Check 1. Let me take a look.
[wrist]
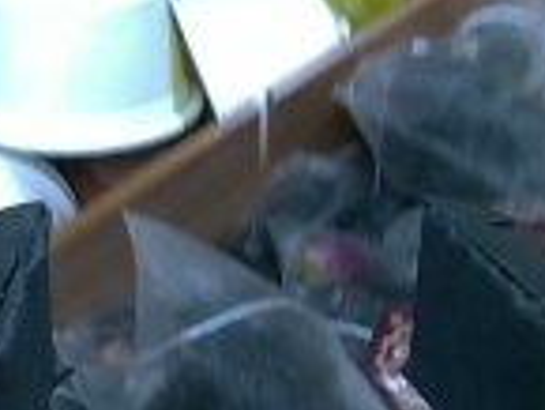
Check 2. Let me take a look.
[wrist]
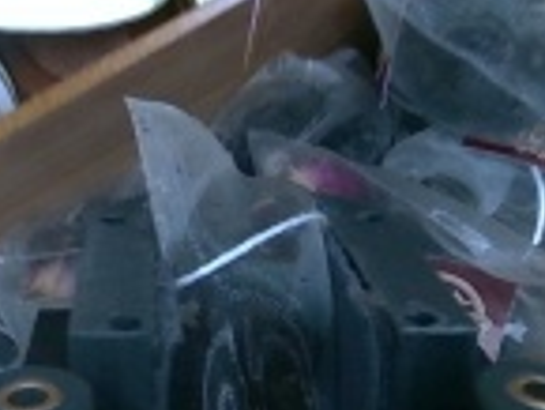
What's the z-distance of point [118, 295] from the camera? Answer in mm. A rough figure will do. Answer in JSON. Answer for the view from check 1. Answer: {"estimate_mm": 152}
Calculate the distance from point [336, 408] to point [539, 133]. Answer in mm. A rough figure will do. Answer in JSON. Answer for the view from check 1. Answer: {"estimate_mm": 64}
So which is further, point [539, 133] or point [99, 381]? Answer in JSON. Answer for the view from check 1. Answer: {"estimate": "point [539, 133]"}
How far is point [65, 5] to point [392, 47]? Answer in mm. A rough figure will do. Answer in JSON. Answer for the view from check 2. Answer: {"estimate_mm": 51}
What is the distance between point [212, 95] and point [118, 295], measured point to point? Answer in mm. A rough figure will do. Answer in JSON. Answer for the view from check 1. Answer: {"estimate_mm": 42}
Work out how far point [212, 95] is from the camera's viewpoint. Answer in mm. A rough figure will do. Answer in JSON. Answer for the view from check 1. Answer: {"estimate_mm": 159}
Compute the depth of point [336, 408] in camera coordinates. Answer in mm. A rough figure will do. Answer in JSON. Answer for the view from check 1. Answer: {"estimate_mm": 125}
